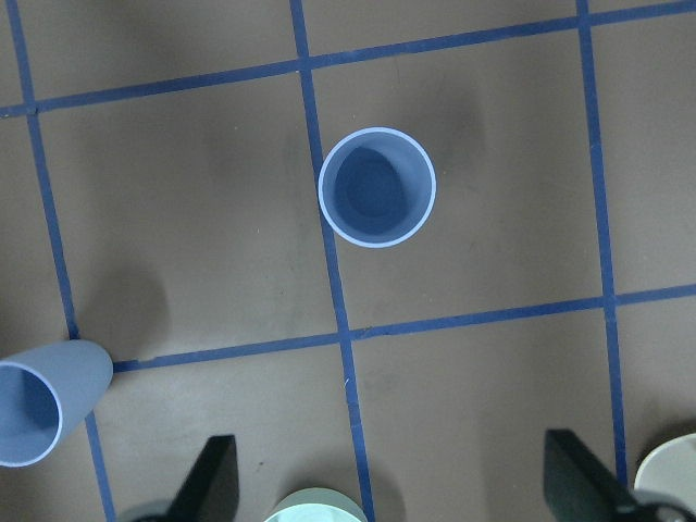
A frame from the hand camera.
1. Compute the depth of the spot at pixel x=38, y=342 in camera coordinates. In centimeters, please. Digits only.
46.1
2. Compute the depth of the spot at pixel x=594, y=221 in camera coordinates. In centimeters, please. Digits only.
43.7
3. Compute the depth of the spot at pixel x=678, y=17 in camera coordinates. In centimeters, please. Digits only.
41.5
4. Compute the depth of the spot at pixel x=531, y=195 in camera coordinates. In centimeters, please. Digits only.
43.5
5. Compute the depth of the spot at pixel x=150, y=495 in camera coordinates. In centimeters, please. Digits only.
47.6
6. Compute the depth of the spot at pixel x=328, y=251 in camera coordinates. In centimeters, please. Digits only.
44.5
